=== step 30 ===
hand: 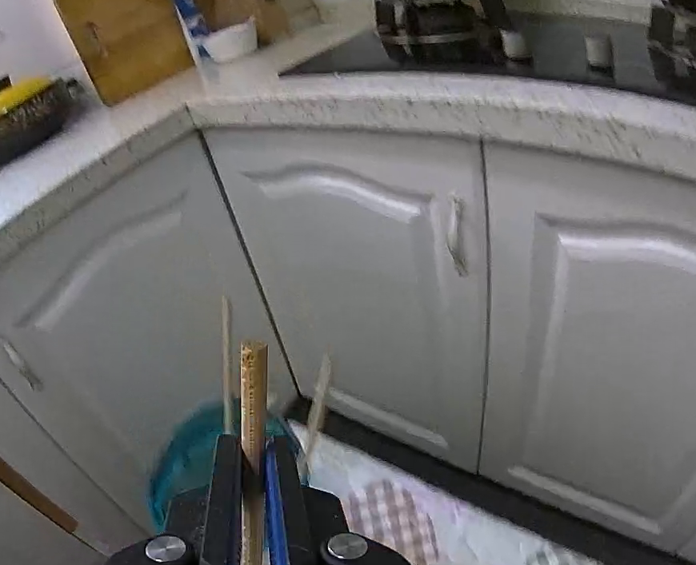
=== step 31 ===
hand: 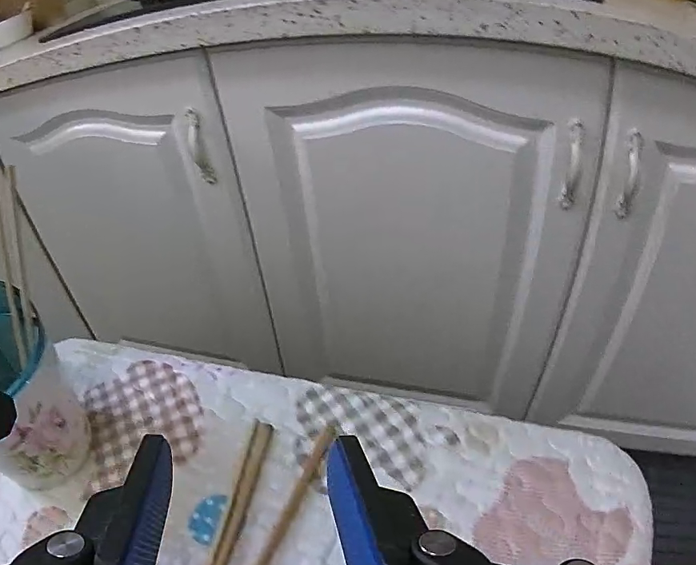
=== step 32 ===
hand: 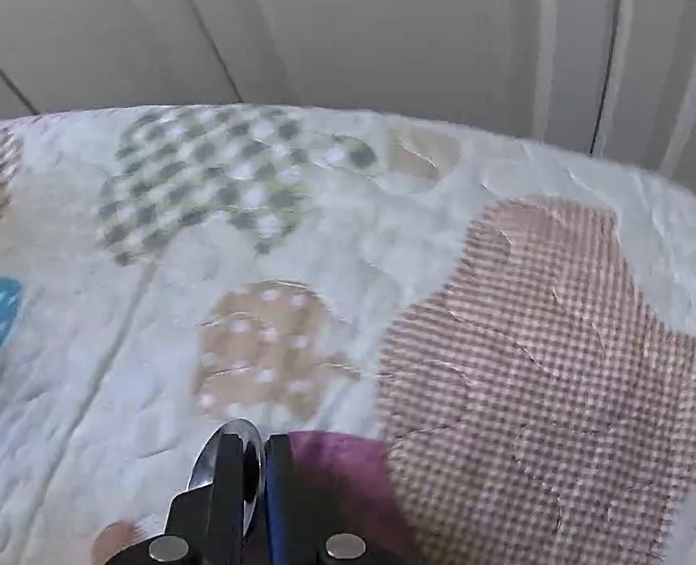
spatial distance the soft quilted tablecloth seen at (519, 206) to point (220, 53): 50.6 centimetres
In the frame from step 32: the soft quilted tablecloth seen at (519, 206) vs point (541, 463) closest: Point (541, 463)
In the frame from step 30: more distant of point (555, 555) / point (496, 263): Point (496, 263)
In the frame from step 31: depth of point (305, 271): 70.7 centimetres
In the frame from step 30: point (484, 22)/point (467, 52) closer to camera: Point (467, 52)
